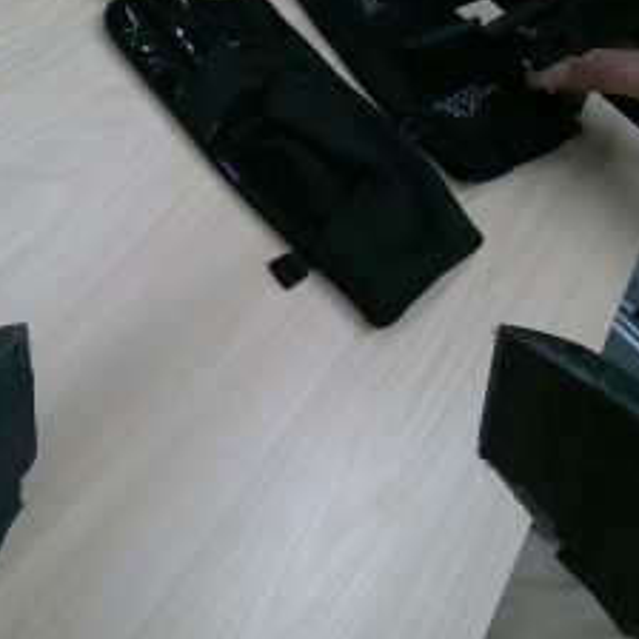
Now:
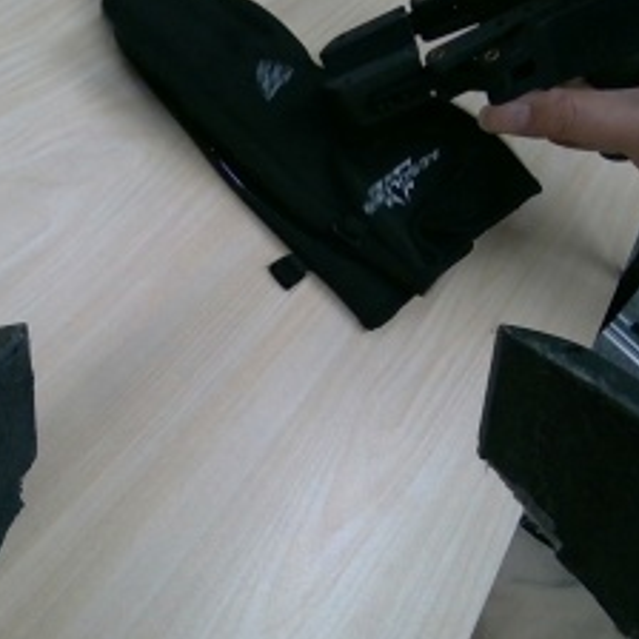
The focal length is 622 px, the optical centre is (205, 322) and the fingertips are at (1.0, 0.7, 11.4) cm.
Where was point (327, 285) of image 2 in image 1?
[331, 282]
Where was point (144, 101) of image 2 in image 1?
[135, 88]
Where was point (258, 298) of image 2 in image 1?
[256, 297]
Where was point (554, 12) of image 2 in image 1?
out of view
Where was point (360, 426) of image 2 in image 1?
[364, 431]
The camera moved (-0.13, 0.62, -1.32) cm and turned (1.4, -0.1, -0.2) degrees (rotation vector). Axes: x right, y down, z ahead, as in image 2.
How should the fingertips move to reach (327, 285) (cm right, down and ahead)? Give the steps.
Match in image 1: (331, 282)
Lens distortion: small
Without the rotation = (331, 282) rotated by (-1.4, 0.1, 0.2) degrees = (332, 298)
Disparity in y = 298 - 285 = 13 px
Pixels from centre = 298 - 322 = -24 px
Depth = (focal length * move down - pixels from centre * move ahead) / disparity = (622 * 0.62 - (-24) * (-1.32)) / 13 = (385.64 - 31.68) / 13 = 353.96 / 13 = 27.2 cm
Right of the camera = (x - centre x) * depth / focal length = (327 - 205) * 27.2 / 622 = 5.3 cm
Down from the camera = (y - centre y) * depth / focal length = (285 - 322) * 27.2 / 622 = -1.6 cm
From the fingertips = (right, down, depth) - fingertips = (5.3, -1.6, 27.2) - (1.0, 0.7, 11.4) = (4.3, -2.3, 15.8) cm
Between the fingers? no
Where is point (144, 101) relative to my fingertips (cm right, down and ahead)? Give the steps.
Match in image 1: (135, 88)
Lens distortion: small
Without the rotation = (135, 88) rotated by (-1.4, 0.1, 0.2) degrees = (137, 105)
Disparity in x = 137 - 144 = -7 px, too small to triangulate
Depth by eye ≈ 29.2 cm
Right of the camera = (x - centre x) * depth / focal length = (144 - 205) * 29.2 / 622 = -2.9 cm
Down from the camera = (y - centre y) * depth / focal length = (101 - 322) * 29.2 / 622 = -10.4 cm
From the fingertips = (right, down, depth) - fingertips = (-2.9, -10.4, 29.2) - (1.0, 0.7, 11.4) = (-3.9, -11.1, 17.8) cm
Between the fingers? no
